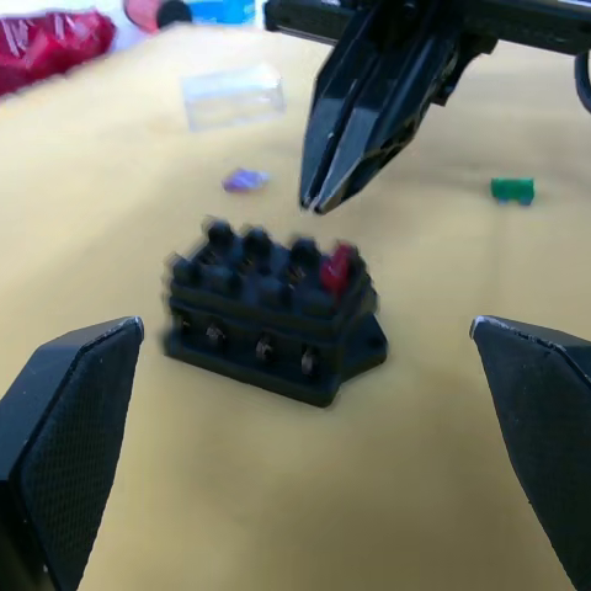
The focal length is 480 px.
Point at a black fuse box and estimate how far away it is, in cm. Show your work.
Pixel: (275, 317)
Edge pixels: (169, 294), (383, 335)
Size in pixels = sqrt((383 - 169)^2 + (335 - 294)^2) = 218 px
Actual size: about 7.4 cm
Distance = focal length * actual size / size in pixels = 480 * 7.4 / 218 = 16.3 cm
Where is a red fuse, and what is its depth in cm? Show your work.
Pixel: (334, 270)
Edge pixels: (330, 292), (342, 242)
Size in pixels = sqrt((342 - 330)^2 + (292 - 242)^2) = 51 px
Actual size: about 1.6 cm
Distance = focal length * actual size / size in pixels = 480 * 1.6 / 51 = 15.1 cm
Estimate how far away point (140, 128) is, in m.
0.35
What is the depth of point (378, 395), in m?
0.15
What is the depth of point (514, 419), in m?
0.09
